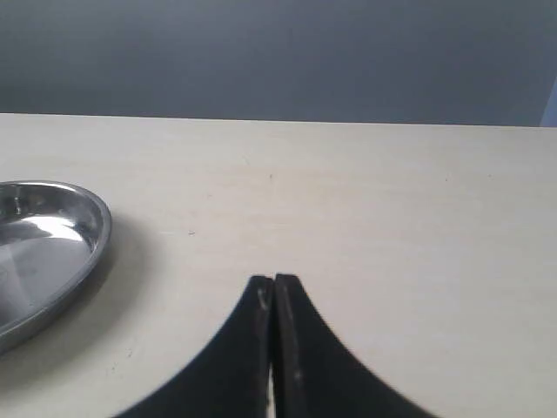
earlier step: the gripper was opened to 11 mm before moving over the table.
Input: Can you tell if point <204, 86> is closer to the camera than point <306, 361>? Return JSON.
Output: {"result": false}
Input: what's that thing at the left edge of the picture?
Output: a round, shiny metal dish
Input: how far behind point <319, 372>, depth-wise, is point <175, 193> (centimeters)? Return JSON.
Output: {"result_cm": 39.7}
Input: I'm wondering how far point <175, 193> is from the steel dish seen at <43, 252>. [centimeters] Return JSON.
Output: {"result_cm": 13.8}
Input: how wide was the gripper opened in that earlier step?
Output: it was opened to 11 mm.
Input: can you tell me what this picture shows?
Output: a dark gripper points out over a pale, mostly empty tabletop, with a shiny round metal dish partly in view and a grey-blue surface behind the table.
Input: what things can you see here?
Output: a shiny metal dish, a light tabletop, a dark gripper and a grey-blue background.
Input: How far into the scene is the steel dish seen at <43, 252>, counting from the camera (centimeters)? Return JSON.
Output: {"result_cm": 38.2}
